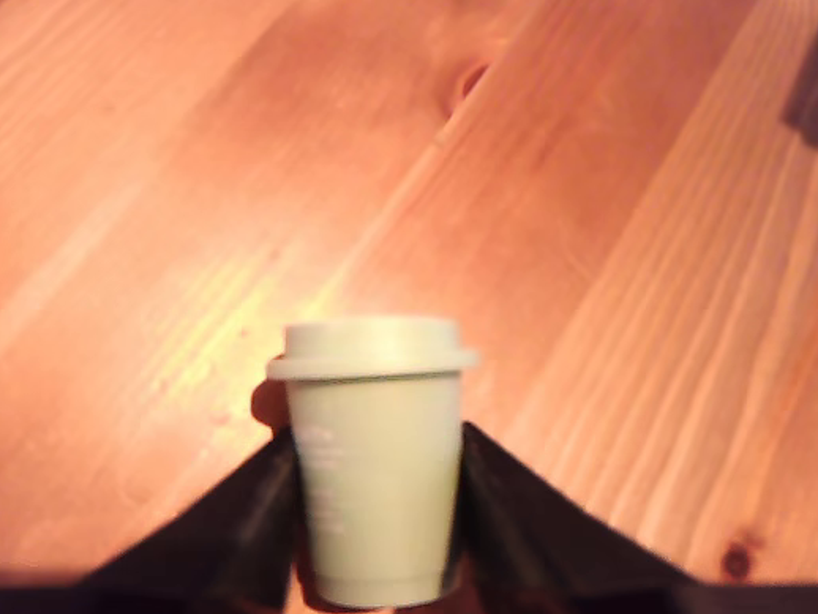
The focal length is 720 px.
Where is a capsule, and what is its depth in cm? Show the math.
Position in the image: (373, 456)
Edge pixels: (371, 316), (371, 608)
Size in pixels = 608 - 316 = 292 px
Real size: about 4.4 cm
Depth = focal length * real size / size in pixels = 720 * 4.4 / 292 = 10.8 cm
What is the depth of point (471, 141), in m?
0.166
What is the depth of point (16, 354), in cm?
13.5
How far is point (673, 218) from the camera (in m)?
0.167
